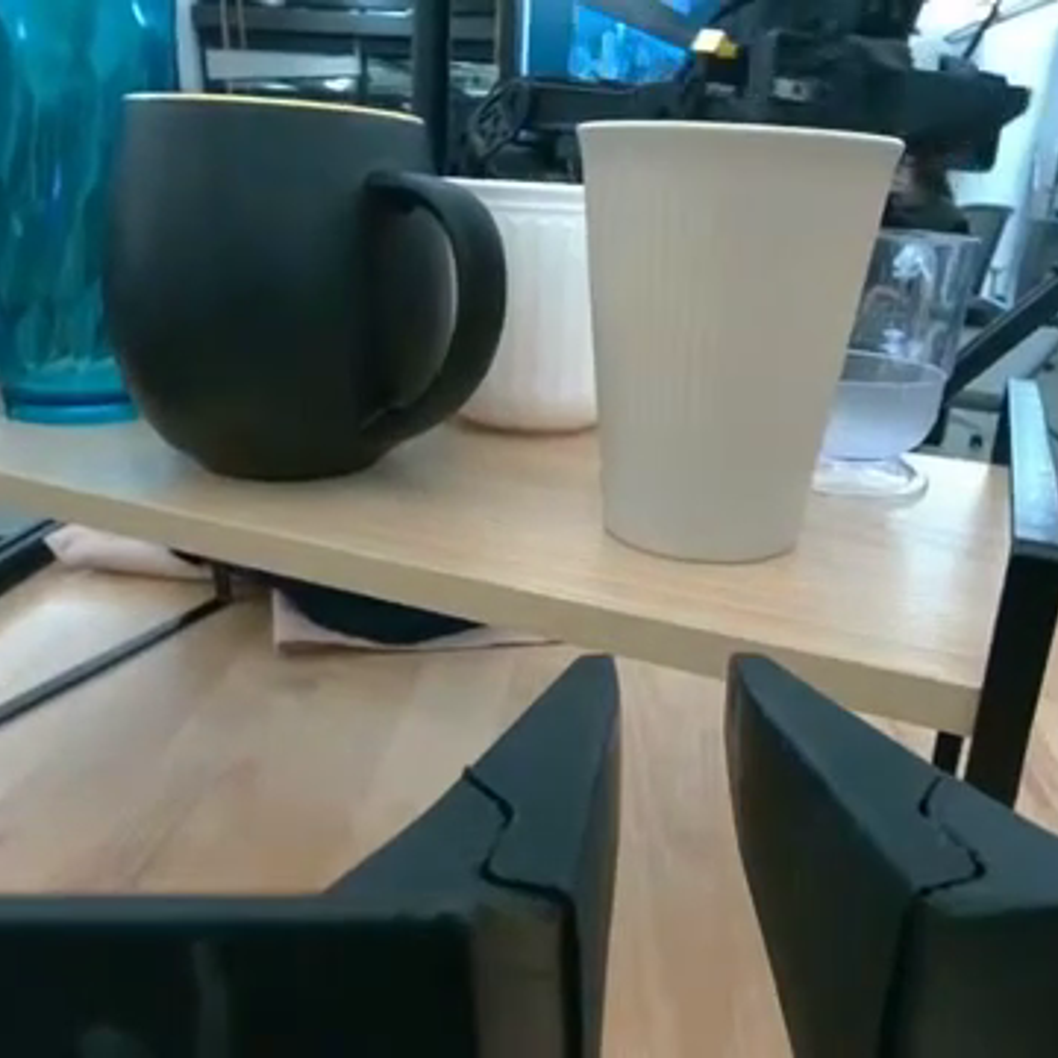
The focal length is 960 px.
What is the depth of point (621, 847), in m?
0.38
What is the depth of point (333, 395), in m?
0.28
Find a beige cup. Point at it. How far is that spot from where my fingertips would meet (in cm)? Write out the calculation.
Where the fingertips would meet: pixel (674, 705), depth ≈ 11.0 cm
Beige cup: pixel (742, 336), depth ≈ 22.6 cm
Ahead = object depth − fingertip depth = 22.6 − 11.0 = 11.6 cm
Right of the fingertips ≈ 2.7 cm
Down from the fingertips ≈ -6.7 cm
Straight-line distance = √(ahead² + right² + down²) = √(11.6² + 2.7² + (-6.7)²) = 13.7 cm
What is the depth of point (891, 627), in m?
0.22
